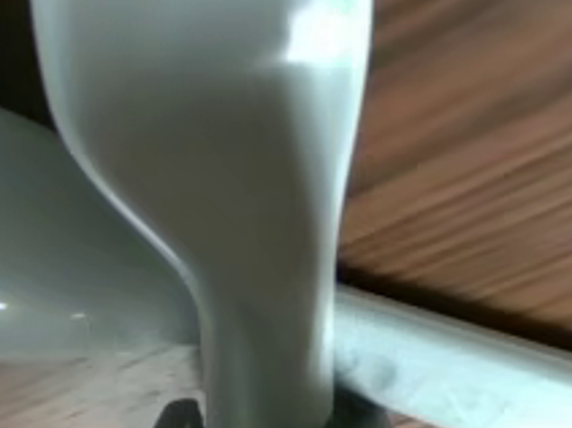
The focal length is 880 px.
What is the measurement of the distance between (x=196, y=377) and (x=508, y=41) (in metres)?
0.052

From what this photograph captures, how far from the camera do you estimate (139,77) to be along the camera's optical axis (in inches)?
2.76

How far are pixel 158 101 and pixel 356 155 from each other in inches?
0.71

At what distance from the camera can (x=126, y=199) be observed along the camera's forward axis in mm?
77

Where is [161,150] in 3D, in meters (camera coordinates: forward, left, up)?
(0.074, 0.011, 0.005)

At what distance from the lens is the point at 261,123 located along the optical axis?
0.072m

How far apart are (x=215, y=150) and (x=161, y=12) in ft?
0.042

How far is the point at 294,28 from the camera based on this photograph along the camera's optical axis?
67mm

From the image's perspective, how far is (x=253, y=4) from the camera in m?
0.066

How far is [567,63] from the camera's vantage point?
0.228 feet

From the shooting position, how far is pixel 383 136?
0.076m

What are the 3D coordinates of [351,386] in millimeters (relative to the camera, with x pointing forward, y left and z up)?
(92, -6, -17)

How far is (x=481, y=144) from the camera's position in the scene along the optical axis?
7.5cm

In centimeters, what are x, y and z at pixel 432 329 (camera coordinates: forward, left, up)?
(8.7, -1.4, -1.1)

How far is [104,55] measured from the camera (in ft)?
0.227

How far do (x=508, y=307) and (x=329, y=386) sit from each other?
1.9 cm

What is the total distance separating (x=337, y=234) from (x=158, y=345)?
0.074 ft
